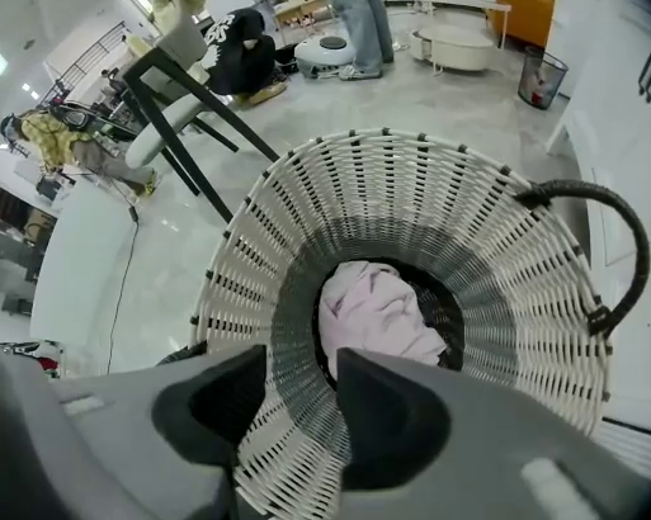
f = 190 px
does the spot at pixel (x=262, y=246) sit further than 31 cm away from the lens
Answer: no
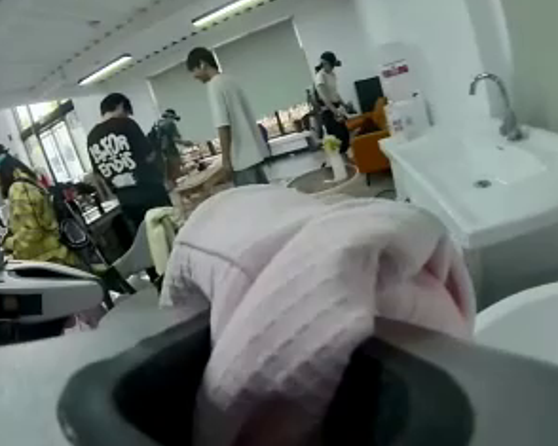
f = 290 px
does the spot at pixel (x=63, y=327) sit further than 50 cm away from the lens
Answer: no
